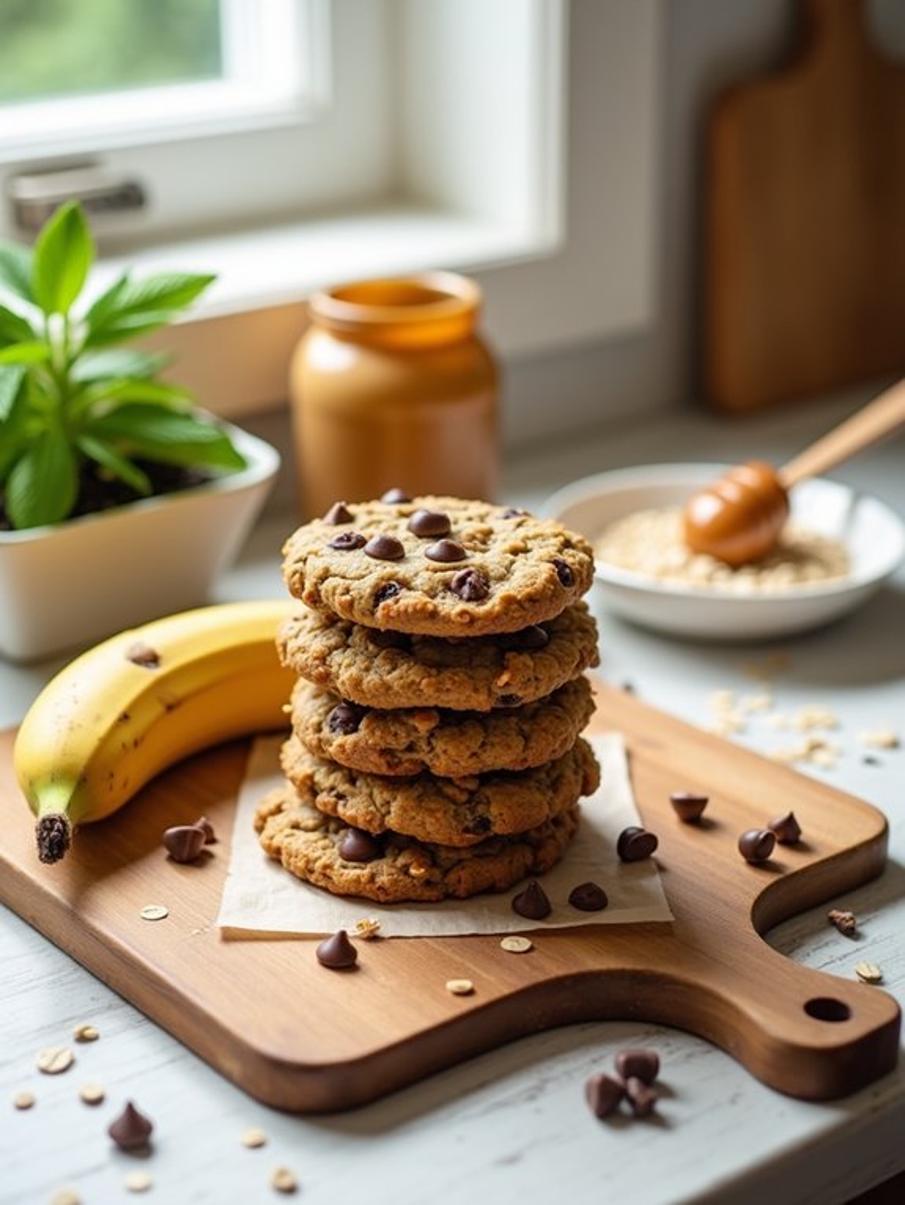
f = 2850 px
A gripper closing on the ripe banana at (145, 711) needs an opening of about 0.04 meters.
The amber peanut butter jar at (395, 392) has a width of 0.08 meters.
Along its longest axis, the chocolate chip cookie at (403, 854) measures 0.08 meters.
Lengthwise, the top cookie at (438, 565) comes in at around 0.08 meters.
